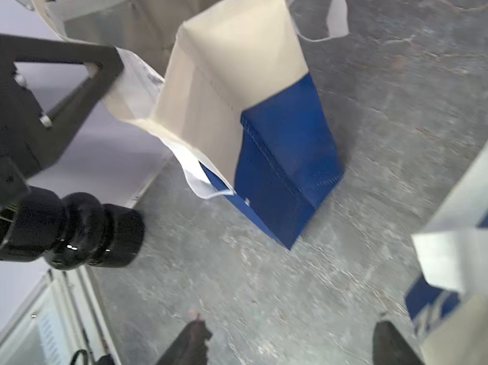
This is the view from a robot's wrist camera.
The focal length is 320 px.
Query: If I wanted my jaws lined up with the bag at x=212, y=30, how far would I slide sideways?
Result: 4.8 centimetres left
Query: Which way in the onboard image, up or down, gets the tool pointing at the bag at x=212, y=30?
Result: up
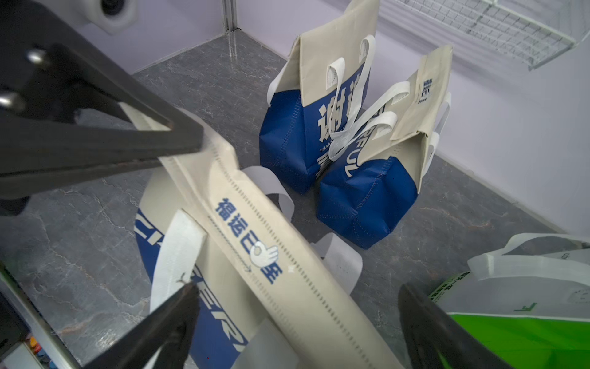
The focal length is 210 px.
Query: If I wanted my jaws lined up with the bag at x=316, y=94, how far would I slide sideways?
Result: 2.4 centimetres right
Query: Which way in the onboard image, up or down, gets the tool pointing at the bag at x=316, y=94?
Result: up
